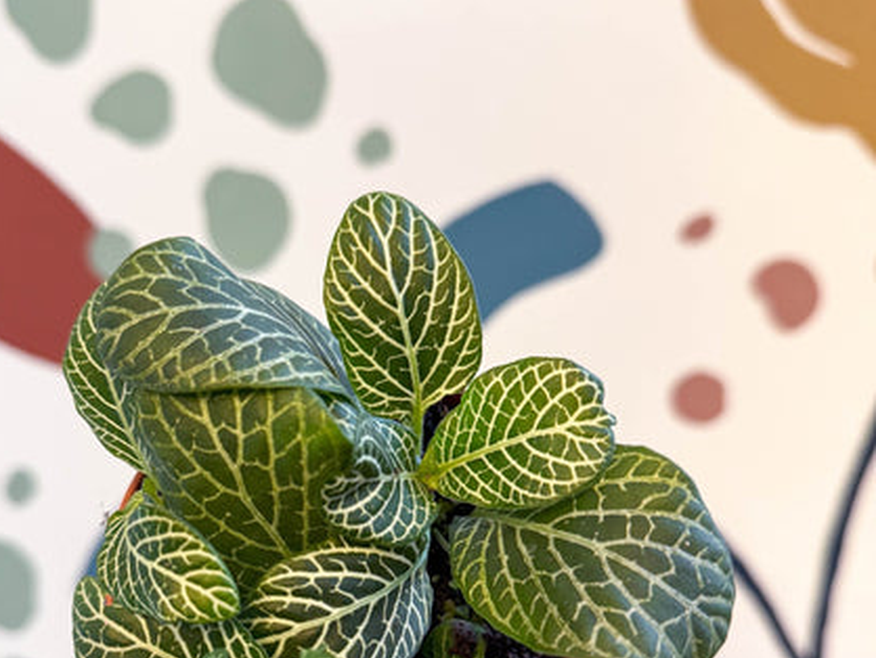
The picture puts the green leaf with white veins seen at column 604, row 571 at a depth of 11.2 inches.
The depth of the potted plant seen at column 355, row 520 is 10.7 inches.
